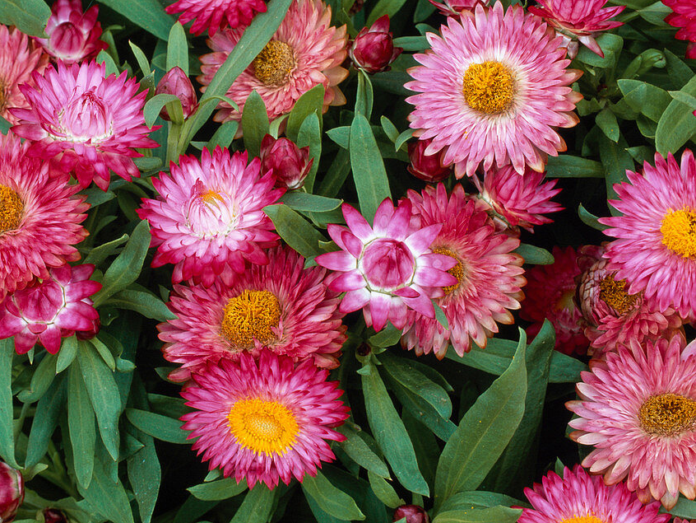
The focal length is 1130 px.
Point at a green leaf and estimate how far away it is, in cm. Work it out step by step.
Position in the image: (484, 431)
Endpoints: (442, 499), (525, 334)
Apparent span = √((525 − 442)² + (499 − 334)²) = 185 px
Actual span ≈ 5.8 cm
Depth = focal length × actual span ÷ apparent span = 1130 × 5.8 ÷ 185 = 35.4 cm
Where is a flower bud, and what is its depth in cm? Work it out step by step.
Position in the image: (375, 48)
Endpoints: (367, 71), (385, 16)
Apparent span = √((385 − 367)² + (71 − 16)²) = 58 px
Actual span ≈ 2.0 cm
Depth = focal length × actual span ÷ apparent span = 1130 × 2.0 ÷ 58 = 39.0 cm
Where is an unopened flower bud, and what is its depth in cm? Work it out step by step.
Position in the image: (285, 161)
Endpoints: (262, 142), (305, 179)
Apparent span = √((305 − 262)² + (179 − 142)²) = 57 px
Actual span ≈ 1.8 cm
Depth = focal length × actual span ÷ apparent span = 1130 × 1.8 ÷ 57 = 35.7 cm
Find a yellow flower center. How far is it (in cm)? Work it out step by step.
Position in the image: (262, 425)
Endpoints: (228, 413), (296, 437)
Apparent span = √((296 − 228)² + (437 − 413)²) = 72 px
Actual span ≈ 2.2 cm
Depth = focal length × actual span ÷ apparent span = 1130 × 2.2 ÷ 72 = 34.5 cm
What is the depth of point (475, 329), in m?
0.357
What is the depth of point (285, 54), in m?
0.398
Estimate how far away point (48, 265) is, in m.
0.345
